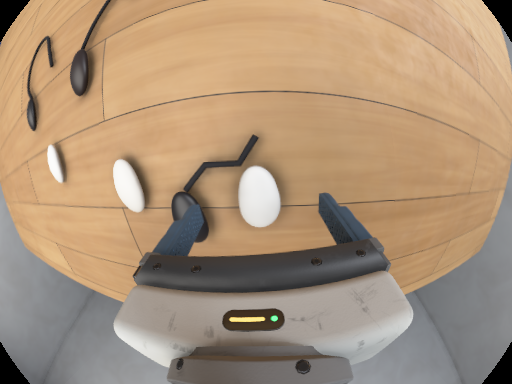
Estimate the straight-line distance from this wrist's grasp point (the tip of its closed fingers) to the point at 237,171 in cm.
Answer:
6.7

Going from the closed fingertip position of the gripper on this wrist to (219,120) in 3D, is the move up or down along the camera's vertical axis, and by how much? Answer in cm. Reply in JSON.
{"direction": "up", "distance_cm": 9.6}

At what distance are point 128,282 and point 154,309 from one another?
42.4cm

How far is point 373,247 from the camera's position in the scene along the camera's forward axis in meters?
0.07

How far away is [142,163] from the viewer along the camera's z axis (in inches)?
8.12

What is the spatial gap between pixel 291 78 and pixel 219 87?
0.08 meters

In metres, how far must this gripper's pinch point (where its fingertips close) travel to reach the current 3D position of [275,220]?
0.08

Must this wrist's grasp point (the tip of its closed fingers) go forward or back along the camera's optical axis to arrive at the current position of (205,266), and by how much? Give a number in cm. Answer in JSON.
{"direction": "back", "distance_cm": 9.3}

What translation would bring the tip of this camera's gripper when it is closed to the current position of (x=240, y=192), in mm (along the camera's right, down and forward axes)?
(-21, -15, 38)

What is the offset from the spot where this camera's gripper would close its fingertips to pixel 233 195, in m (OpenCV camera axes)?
(-0.031, -0.011, 0.060)

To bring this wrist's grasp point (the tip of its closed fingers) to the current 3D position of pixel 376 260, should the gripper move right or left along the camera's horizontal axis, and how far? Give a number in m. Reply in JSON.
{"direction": "right", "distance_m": 0.047}

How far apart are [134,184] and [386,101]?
0.35 metres

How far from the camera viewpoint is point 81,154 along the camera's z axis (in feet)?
0.65

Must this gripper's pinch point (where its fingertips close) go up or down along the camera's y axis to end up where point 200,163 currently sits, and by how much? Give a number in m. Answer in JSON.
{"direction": "up", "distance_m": 0.050}

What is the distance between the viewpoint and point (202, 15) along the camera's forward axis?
132 mm

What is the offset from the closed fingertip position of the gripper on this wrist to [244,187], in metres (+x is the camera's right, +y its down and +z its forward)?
(-0.016, -0.020, 0.032)

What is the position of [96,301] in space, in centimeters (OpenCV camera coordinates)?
(-230.0, 157.9, 147.9)

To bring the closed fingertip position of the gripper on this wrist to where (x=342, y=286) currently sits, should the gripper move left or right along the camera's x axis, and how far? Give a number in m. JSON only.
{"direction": "right", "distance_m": 0.027}

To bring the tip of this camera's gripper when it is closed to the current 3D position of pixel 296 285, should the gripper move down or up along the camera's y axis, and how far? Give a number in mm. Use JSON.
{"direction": "down", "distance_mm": 18}

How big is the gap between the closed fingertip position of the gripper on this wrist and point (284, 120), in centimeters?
10.2
